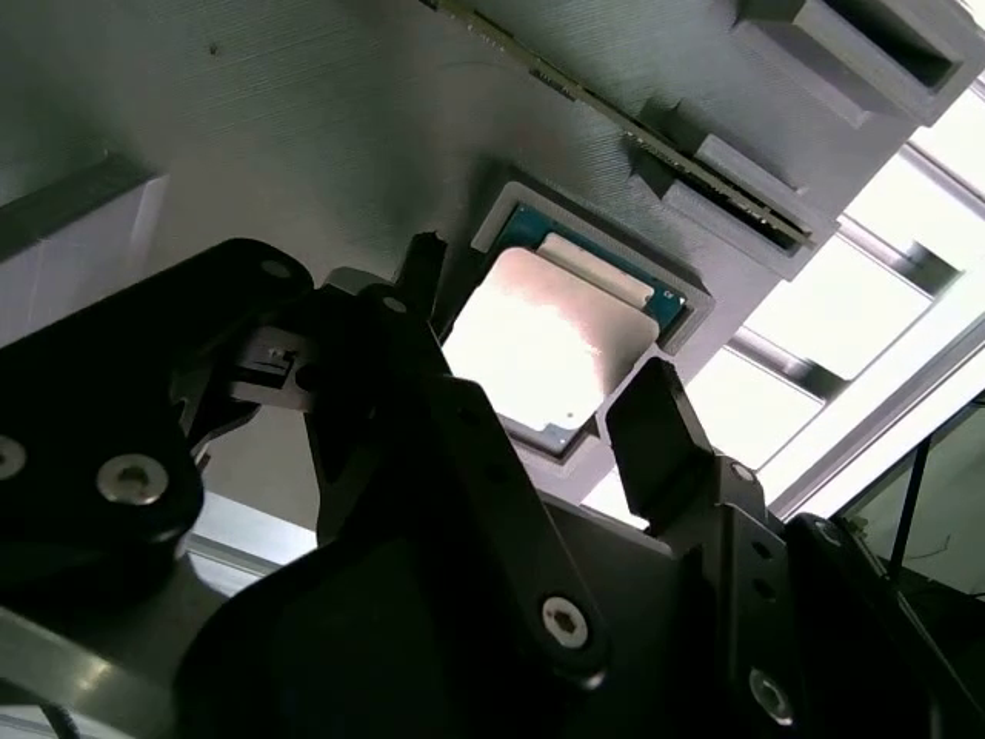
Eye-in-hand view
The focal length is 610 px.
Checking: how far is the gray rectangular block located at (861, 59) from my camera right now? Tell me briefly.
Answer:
I'd say 4.1 inches.
